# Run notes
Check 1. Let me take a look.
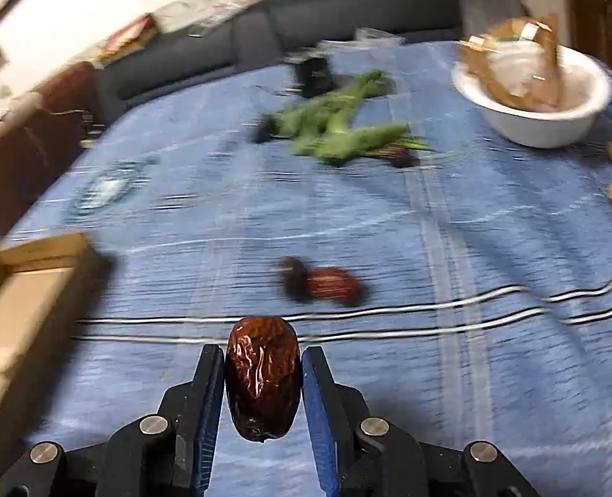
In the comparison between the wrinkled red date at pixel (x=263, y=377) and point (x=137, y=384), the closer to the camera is the wrinkled red date at pixel (x=263, y=377).
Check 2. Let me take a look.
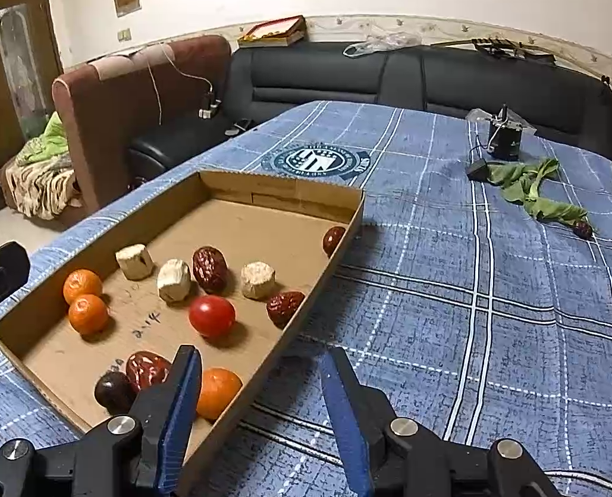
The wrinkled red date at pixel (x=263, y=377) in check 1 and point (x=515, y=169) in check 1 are 25 cm apart.
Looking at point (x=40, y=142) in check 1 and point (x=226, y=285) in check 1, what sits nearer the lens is point (x=226, y=285) in check 1.
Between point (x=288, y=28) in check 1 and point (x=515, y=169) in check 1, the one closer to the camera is point (x=515, y=169) in check 1.
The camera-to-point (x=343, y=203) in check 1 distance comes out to 27 cm.
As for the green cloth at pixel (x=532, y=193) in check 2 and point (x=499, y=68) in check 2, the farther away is point (x=499, y=68) in check 2.
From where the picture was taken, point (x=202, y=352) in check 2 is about 24 cm away.
